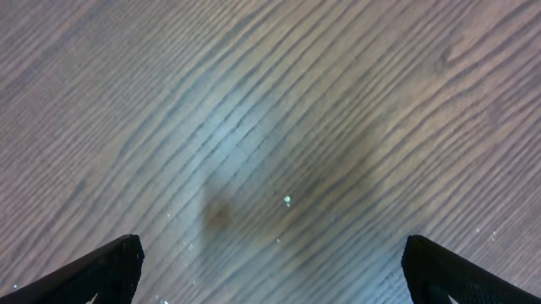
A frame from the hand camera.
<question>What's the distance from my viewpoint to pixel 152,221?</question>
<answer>19.4 centimetres</answer>
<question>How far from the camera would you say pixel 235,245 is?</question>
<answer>19.3 centimetres</answer>
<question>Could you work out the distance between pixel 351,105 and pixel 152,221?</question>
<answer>16.4 centimetres</answer>
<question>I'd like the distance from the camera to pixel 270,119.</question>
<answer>19.5 centimetres</answer>
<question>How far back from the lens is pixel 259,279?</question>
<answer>19.2 centimetres</answer>
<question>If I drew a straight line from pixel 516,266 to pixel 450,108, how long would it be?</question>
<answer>11.9 centimetres</answer>
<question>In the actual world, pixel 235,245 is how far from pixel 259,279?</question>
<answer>2.9 centimetres</answer>
